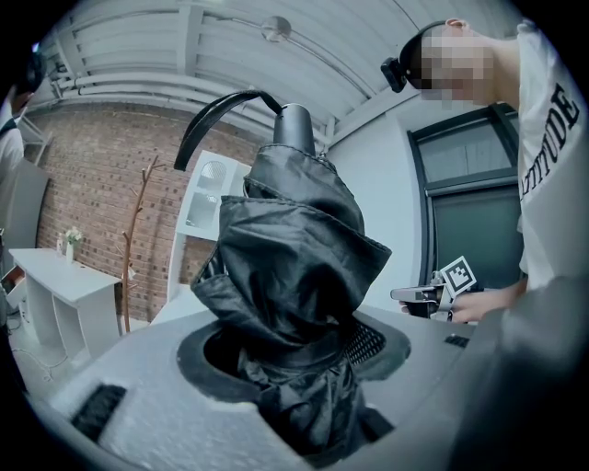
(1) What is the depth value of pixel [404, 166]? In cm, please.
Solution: 84.0 cm or so.
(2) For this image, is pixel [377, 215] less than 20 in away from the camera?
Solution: No.
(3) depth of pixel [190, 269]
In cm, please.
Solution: I'd estimate 106.4 cm.
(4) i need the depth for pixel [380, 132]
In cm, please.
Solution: 105.4 cm or so.
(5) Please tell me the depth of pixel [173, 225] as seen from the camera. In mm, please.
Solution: Pixel [173, 225] sits about 1009 mm away.
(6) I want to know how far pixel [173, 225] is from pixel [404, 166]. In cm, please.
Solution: 197.8 cm
